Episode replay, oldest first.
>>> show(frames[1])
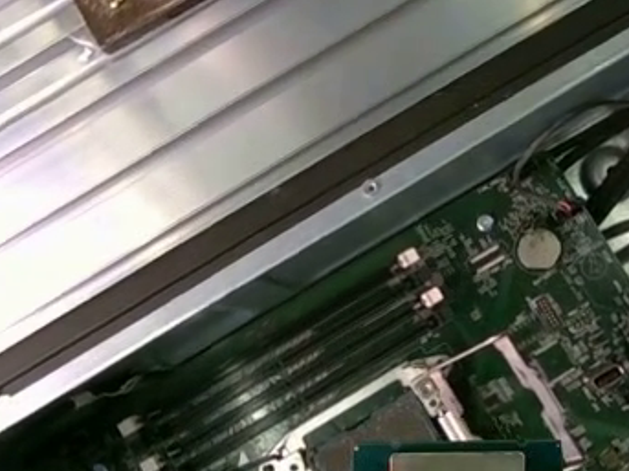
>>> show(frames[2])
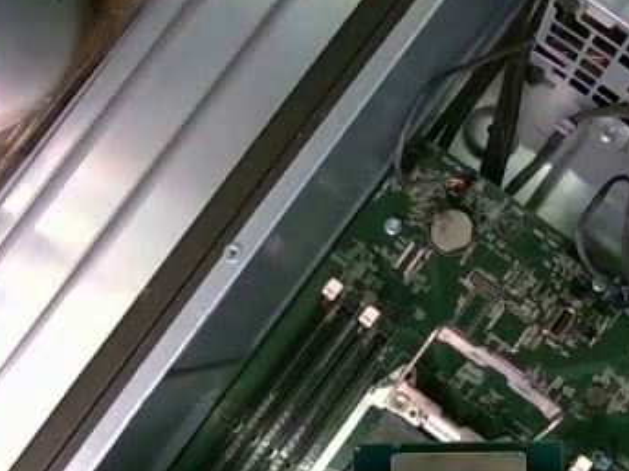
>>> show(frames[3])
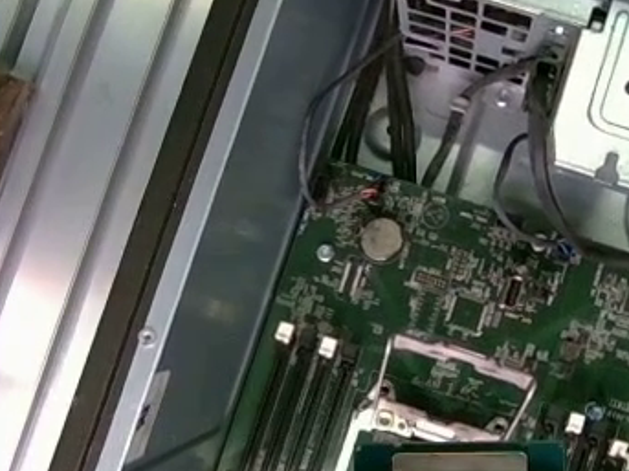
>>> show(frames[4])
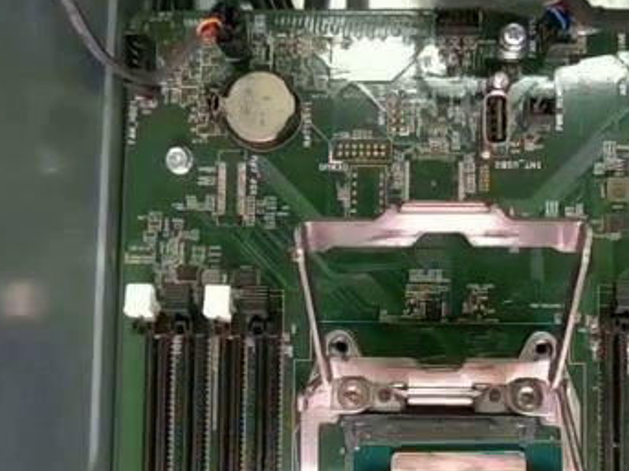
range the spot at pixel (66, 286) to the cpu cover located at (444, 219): 3.9 inches
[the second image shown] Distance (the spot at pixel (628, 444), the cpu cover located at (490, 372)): 2.8 inches
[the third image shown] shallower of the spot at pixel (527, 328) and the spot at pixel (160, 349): the spot at pixel (160, 349)
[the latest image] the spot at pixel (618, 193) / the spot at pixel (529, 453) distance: 3.2 inches
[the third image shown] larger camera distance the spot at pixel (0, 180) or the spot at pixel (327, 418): the spot at pixel (0, 180)
